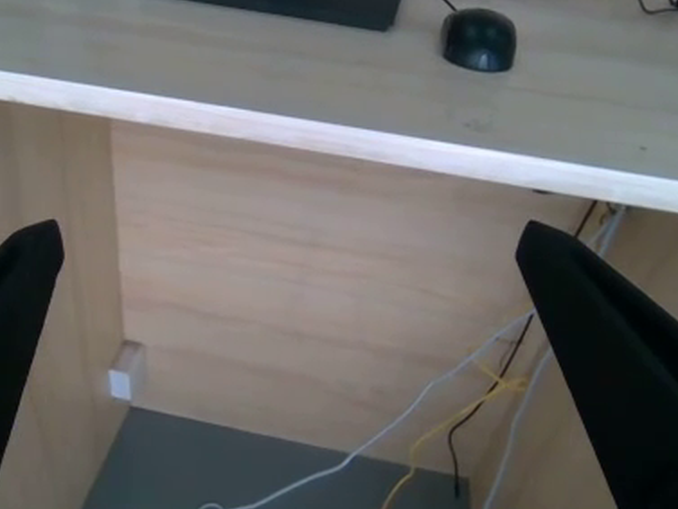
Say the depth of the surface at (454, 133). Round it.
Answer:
approx. 34 centimetres
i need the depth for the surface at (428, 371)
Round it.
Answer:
approx. 105 centimetres
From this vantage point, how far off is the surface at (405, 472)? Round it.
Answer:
approx. 116 centimetres
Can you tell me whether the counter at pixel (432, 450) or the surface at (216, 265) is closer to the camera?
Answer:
the surface at (216, 265)
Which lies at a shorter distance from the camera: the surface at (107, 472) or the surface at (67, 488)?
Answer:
the surface at (67, 488)
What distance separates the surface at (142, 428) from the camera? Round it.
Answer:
approx. 114 centimetres
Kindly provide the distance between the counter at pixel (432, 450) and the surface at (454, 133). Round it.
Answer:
approx. 93 centimetres
